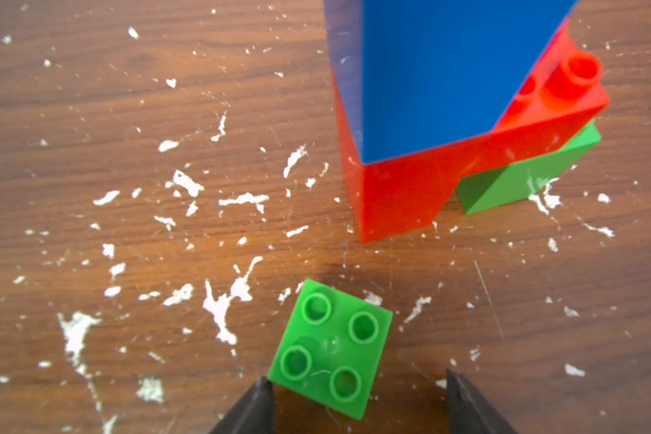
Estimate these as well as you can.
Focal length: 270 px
(1) Verify: width of the green square lego brick at (327,358) > 1 centimeter? Return a boolean.
Solution: True
